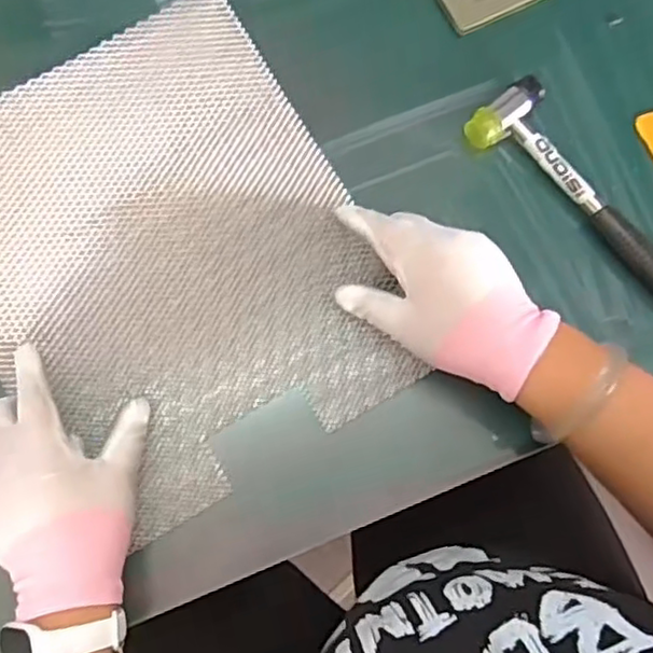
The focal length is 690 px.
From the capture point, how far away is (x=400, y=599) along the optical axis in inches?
13.36

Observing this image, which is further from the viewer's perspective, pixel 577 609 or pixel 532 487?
pixel 532 487

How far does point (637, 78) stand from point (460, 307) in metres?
0.485

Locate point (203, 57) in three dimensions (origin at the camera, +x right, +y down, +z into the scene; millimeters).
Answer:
(-92, -197, 507)

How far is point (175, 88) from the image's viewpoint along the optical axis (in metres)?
0.504

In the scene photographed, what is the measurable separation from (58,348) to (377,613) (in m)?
0.277

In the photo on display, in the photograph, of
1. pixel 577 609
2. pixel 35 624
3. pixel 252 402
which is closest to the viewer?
pixel 577 609

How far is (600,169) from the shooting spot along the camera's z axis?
833mm

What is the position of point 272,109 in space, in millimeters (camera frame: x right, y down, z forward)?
(-41, -159, 507)

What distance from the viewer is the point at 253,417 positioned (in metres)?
0.556

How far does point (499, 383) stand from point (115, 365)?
0.844 ft

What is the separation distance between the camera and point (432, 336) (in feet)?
1.452

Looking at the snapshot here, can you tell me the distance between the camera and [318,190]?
0.502m

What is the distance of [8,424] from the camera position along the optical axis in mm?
415

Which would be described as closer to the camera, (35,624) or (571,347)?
(35,624)

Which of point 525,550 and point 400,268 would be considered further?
point 525,550

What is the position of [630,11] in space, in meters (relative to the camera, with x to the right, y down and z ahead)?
(0.314, -0.327, 0.750)

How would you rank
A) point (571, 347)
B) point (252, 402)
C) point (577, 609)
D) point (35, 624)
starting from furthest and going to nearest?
point (252, 402)
point (571, 347)
point (35, 624)
point (577, 609)

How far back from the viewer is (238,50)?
50.9cm

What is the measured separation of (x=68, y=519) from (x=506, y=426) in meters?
0.322

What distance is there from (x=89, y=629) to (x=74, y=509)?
6.9cm

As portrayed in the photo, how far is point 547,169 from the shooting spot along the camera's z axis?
51.6 cm

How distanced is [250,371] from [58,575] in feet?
0.591
